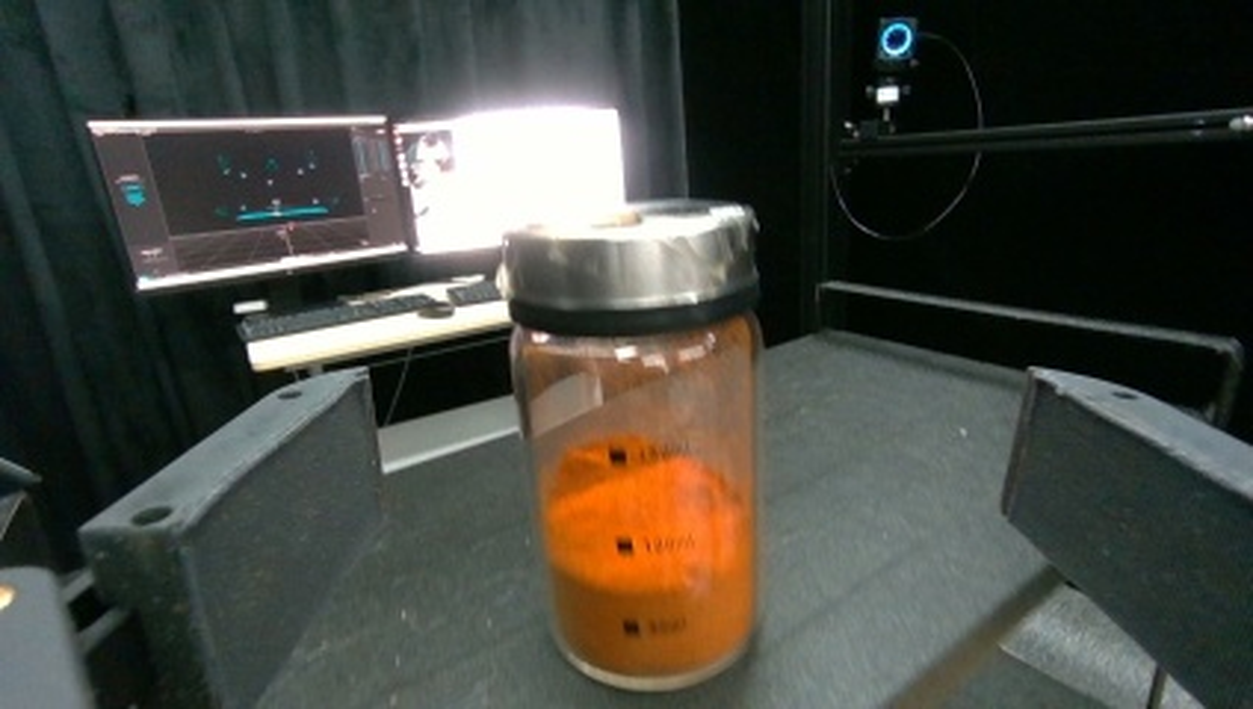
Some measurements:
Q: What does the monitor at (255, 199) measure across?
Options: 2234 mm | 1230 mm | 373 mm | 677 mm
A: 373 mm
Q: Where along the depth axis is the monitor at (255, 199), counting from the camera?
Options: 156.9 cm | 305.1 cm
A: 156.9 cm
